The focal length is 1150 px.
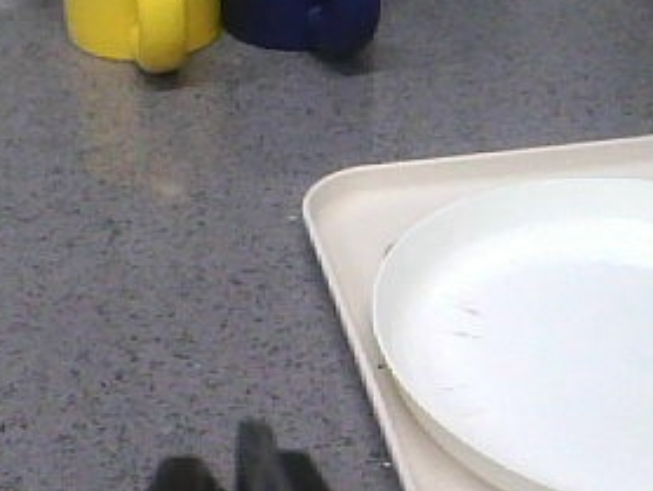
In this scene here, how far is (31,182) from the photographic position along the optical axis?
50.8cm

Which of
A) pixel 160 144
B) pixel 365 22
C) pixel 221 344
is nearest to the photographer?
pixel 221 344

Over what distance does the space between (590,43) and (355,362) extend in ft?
1.00

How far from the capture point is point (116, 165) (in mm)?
524

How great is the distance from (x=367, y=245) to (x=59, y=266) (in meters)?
0.12

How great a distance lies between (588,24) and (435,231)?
255mm

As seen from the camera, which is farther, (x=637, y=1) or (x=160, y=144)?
(x=637, y=1)

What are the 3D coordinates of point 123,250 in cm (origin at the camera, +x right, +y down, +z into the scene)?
(-8.3, 0.2, 46.4)

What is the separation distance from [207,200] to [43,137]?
0.10m

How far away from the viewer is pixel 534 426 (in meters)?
0.38

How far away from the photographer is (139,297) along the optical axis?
43.7cm

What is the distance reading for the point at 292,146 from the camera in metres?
0.54

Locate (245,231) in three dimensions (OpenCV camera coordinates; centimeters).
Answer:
(-3.4, -0.6, 47.8)

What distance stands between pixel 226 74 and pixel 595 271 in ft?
0.79

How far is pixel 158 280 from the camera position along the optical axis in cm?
44.6

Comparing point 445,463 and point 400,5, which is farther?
point 400,5

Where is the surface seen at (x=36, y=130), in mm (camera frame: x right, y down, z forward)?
(-141, -56, 551)

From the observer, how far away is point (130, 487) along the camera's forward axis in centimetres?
35.4

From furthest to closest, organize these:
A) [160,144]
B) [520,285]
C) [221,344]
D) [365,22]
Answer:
[365,22]
[160,144]
[520,285]
[221,344]

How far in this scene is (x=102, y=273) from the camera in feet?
1.48

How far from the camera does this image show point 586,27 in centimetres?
65.7

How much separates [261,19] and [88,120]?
4.77 inches

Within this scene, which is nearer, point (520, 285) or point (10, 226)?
point (520, 285)
